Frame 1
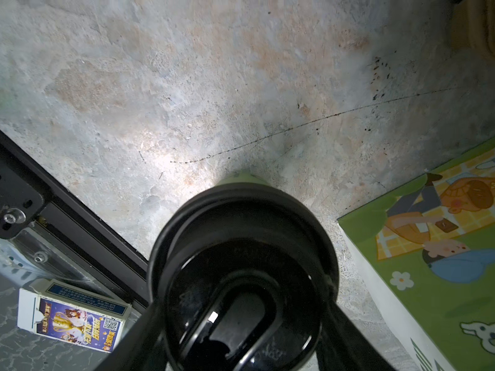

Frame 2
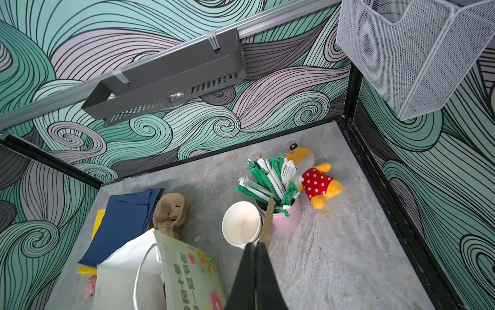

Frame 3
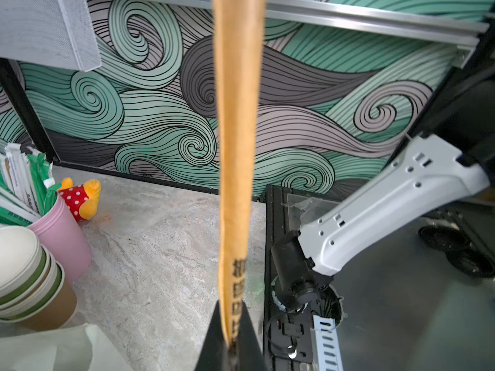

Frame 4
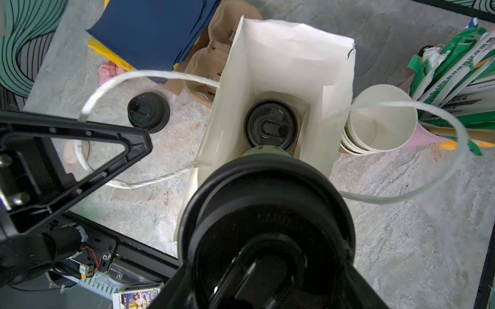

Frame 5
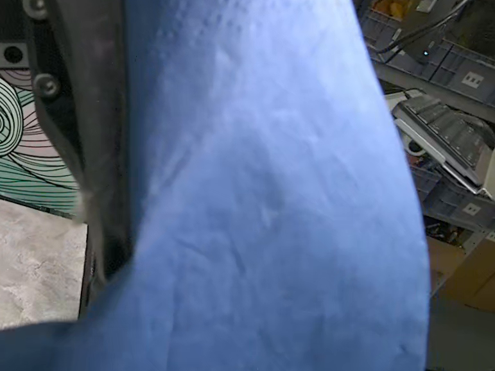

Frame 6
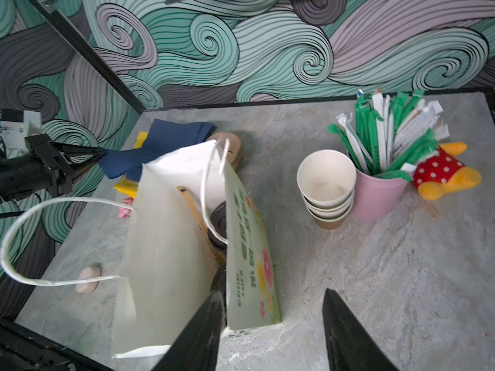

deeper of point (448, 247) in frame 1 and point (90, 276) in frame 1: point (90, 276) in frame 1
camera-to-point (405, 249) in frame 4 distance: 38 cm
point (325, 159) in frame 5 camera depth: 8 cm
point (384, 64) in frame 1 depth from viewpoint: 18 cm
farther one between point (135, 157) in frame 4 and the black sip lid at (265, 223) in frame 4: point (135, 157) in frame 4
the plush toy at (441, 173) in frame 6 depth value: 35 cm
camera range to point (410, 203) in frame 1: 19 cm
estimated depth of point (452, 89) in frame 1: 19 cm
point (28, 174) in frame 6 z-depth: 37 cm
